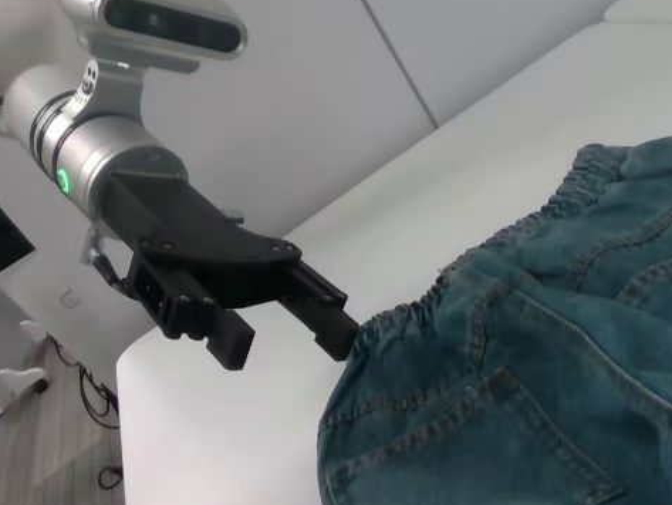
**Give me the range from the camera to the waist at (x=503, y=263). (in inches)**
It's roughly 20.6 in from the lens.

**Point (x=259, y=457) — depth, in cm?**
Estimated at 54.8 cm.

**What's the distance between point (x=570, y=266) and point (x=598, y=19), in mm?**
It comes to 475 mm.

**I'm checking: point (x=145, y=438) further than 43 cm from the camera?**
Yes

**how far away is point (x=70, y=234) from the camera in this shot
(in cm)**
The camera is 81.9 cm from point (x=70, y=234).

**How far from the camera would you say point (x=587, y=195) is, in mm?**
Around 547 mm.

